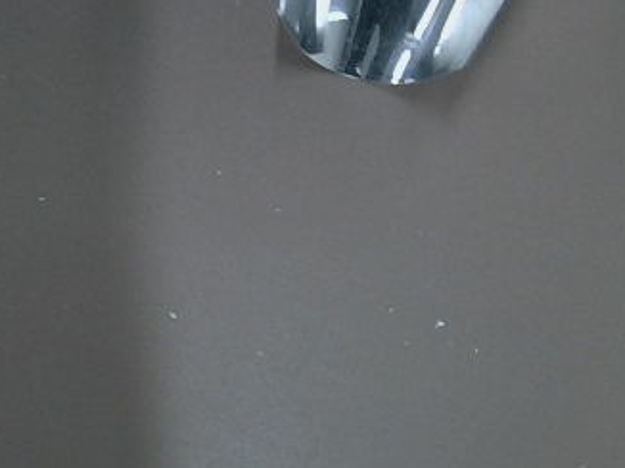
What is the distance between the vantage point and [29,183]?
1.088ft

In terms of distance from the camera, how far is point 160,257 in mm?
339

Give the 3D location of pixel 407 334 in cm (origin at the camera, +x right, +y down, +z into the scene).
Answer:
(3.6, 3.9, 34.8)

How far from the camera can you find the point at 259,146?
13.21 inches

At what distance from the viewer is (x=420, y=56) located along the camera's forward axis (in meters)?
0.32

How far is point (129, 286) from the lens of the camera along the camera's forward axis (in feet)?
1.11

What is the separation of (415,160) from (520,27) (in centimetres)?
6.1

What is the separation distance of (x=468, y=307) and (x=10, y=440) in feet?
0.62

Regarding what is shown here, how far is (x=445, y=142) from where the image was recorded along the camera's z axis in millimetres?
339

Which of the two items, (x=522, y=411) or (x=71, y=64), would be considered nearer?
(x=71, y=64)

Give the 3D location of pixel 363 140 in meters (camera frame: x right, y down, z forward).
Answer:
(0.019, -0.035, 0.338)

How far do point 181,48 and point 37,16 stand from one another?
0.182ft

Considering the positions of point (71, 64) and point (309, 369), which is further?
point (309, 369)

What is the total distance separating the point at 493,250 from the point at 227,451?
0.13 meters

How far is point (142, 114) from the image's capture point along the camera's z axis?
1.086ft

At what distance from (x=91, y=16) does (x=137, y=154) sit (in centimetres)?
5.4

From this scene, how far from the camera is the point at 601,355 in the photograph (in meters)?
0.35

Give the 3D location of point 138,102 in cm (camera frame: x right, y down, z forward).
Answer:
(-6.5, -5.0, 33.0)

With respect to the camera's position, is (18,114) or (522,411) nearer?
(18,114)

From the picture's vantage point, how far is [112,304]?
340mm

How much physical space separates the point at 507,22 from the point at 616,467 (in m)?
0.18
